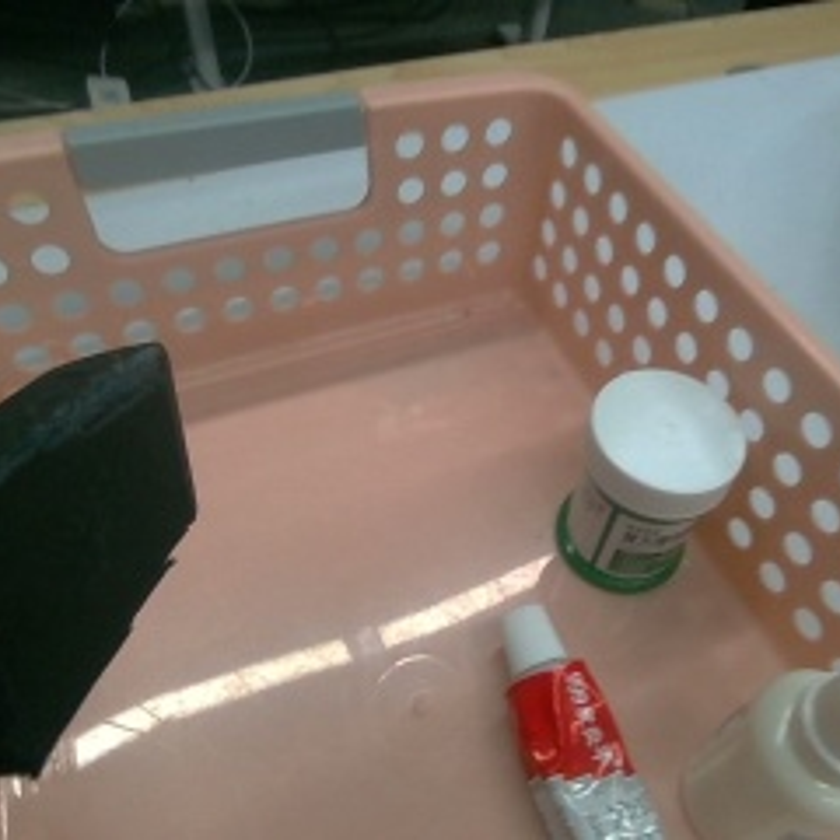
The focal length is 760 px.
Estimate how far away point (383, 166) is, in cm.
22.8
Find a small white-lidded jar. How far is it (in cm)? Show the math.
Location: (666, 446)
Edges: (590, 464), (713, 503)
Span in pixels = sqrt((713 - 590)^2 + (503 - 464)^2) = 129 px
Real span: about 3.1 cm
Depth = focal length * real span / span in pixels = 760 * 3.1 / 129 = 18.3 cm
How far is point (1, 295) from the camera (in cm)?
20.1
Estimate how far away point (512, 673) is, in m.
0.191
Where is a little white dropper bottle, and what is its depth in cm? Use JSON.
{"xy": [792, 778], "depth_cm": 14.4}
